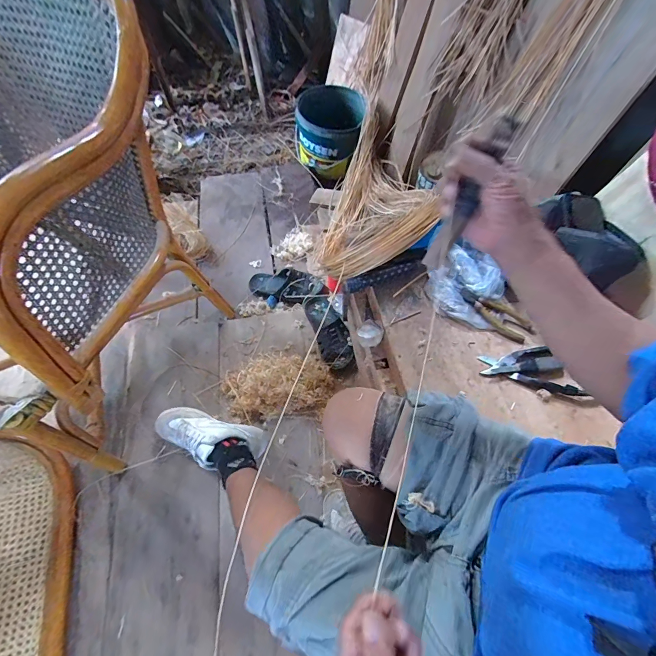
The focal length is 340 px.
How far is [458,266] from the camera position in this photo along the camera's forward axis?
2.259 feet

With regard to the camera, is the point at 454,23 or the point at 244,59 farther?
the point at 244,59

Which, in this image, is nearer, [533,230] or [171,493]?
[533,230]

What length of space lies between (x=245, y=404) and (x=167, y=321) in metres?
0.40

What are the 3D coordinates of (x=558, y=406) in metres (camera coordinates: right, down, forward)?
(0.411, 0.140, 0.600)

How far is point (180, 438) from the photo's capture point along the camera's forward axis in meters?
0.78

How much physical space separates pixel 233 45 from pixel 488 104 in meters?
1.84

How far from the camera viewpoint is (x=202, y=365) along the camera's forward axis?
955mm

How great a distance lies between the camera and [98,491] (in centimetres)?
77.9

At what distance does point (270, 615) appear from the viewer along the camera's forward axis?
0.40 metres

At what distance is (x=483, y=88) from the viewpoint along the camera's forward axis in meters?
0.90

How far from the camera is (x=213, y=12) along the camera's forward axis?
189.7 centimetres

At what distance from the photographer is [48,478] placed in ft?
2.49

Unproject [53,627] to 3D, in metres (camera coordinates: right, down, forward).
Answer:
(-0.538, 0.587, 0.660)

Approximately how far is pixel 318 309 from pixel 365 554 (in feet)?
2.27

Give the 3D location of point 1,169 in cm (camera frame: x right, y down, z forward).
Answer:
(-71.7, -34.8, 73.9)

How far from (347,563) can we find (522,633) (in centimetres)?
20.4

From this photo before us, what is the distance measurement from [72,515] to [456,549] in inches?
32.47

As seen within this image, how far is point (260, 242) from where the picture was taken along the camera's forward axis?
123.2cm

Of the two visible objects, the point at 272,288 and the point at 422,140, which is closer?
the point at 272,288

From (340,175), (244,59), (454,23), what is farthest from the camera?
(244,59)

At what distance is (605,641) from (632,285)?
1.871ft

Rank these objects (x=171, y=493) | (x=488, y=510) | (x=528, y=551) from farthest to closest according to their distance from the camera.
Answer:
1. (x=171, y=493)
2. (x=488, y=510)
3. (x=528, y=551)
